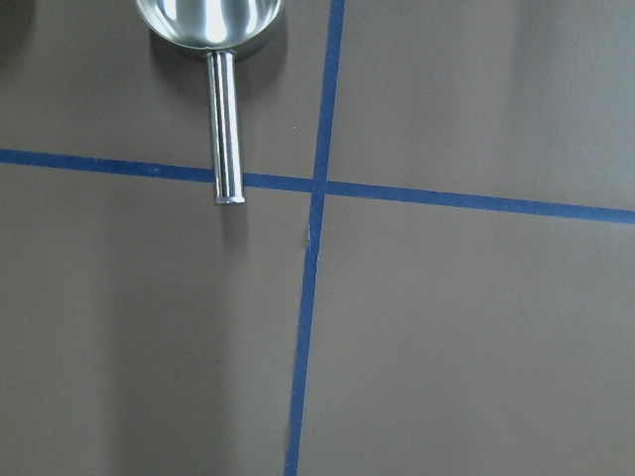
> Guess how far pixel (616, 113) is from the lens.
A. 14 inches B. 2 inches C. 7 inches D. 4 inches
A. 14 inches
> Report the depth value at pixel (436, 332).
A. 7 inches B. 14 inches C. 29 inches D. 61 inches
B. 14 inches
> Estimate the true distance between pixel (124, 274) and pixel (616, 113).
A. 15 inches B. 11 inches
A. 15 inches
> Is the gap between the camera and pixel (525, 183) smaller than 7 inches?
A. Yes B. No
B. No
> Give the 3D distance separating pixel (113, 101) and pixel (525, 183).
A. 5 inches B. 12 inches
B. 12 inches
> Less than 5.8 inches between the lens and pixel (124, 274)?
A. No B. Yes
A. No
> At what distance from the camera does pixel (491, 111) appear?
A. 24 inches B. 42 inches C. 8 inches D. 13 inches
D. 13 inches
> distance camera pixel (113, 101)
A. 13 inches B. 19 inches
A. 13 inches
